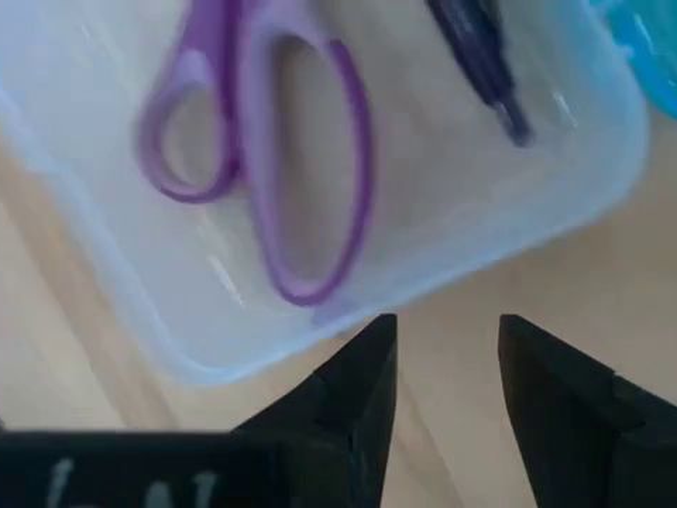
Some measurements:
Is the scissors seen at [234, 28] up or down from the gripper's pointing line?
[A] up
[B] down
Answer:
A
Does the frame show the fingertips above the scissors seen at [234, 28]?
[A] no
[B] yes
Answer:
A
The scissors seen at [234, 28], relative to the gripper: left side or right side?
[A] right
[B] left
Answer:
B
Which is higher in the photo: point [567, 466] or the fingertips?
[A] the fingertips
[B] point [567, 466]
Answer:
A
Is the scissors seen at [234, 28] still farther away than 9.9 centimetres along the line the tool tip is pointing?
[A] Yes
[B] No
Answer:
B
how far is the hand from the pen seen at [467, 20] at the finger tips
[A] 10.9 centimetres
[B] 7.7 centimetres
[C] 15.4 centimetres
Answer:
B
